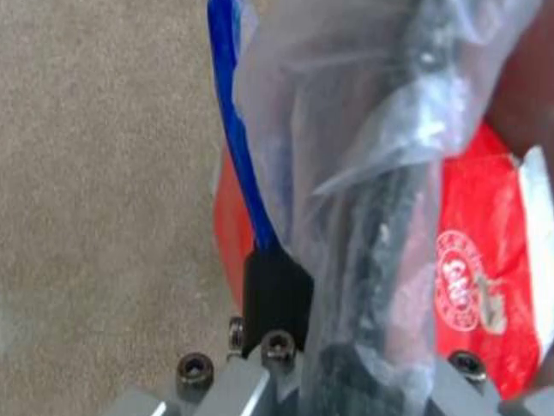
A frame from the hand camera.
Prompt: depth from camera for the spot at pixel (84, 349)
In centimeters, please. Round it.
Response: 38 centimeters

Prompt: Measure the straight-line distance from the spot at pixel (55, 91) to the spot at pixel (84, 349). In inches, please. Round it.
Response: 7 inches

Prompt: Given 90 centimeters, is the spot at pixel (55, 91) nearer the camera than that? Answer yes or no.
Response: Yes

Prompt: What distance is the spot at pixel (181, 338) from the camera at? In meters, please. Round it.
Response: 0.40 meters

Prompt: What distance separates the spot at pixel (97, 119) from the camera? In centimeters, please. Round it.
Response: 41 centimeters

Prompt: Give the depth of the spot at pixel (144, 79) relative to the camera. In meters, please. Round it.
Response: 0.43 meters

